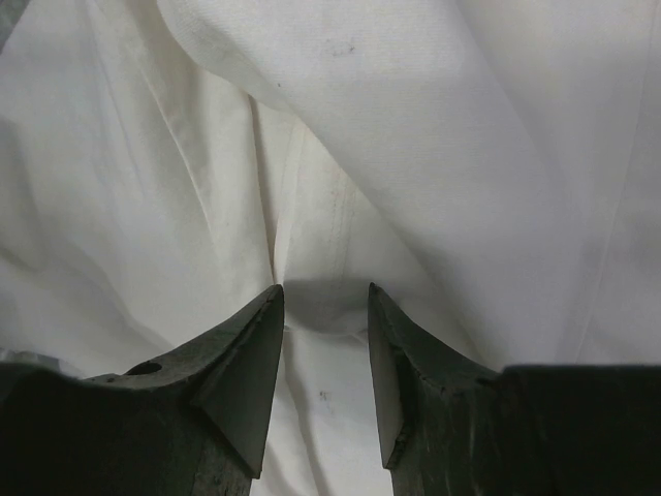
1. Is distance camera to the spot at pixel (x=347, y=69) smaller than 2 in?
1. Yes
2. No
2.
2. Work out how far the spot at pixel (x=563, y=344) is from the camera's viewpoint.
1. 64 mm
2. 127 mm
2.
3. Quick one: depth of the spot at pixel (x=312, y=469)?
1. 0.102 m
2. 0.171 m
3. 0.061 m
2.
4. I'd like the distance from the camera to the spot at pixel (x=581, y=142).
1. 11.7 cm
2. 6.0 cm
1.
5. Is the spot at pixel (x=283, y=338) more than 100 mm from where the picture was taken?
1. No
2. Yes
2.
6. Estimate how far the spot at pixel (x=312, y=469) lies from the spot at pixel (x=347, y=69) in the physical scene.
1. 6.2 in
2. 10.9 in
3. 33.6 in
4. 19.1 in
1.
